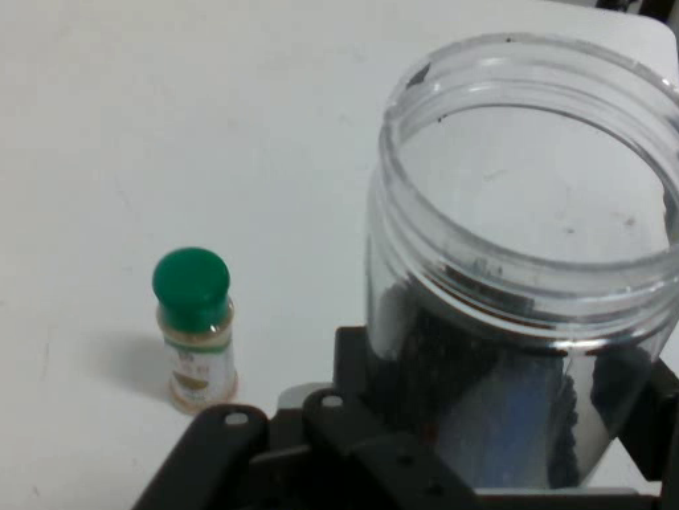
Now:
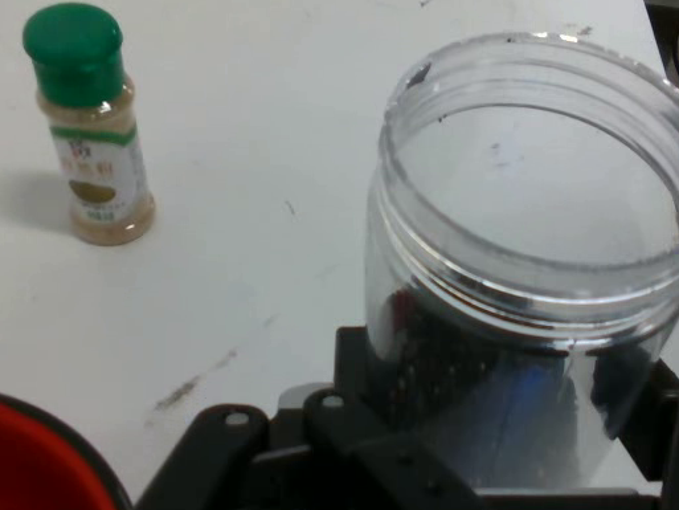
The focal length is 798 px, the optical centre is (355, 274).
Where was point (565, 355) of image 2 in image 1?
moved
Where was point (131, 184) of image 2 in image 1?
[221, 377]
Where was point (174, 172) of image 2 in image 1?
[255, 346]
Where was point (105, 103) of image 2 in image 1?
[211, 327]
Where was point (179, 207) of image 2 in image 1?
[257, 382]
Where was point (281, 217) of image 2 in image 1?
hidden
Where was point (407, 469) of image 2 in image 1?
on the gripper
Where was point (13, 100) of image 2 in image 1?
[129, 259]
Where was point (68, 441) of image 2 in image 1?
out of view
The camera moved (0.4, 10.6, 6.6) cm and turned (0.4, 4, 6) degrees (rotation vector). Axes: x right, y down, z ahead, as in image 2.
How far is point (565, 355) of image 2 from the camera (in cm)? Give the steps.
Match in image 1: it moved, so can't triangulate
Depth by eye: about 15.1 cm
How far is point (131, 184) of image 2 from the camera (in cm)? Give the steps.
Match in image 1: (221, 377)
Lens distortion: small
Corrected for the turn = (221, 377) rotated by (-0.4, -4, -6) degrees = (175, 401)
Disparity in y = 401 - 184 = 217 px
Pixels from centre = 401 - 274 = 127 px
Depth = (focal length * move down - pixels from centre * move ahead) / disparity = (798 * 10.6 - 127 * 6.6) / 217 = (8458.8 - 838.2) / 217 = 7620.6 / 217 = 35.1 cm
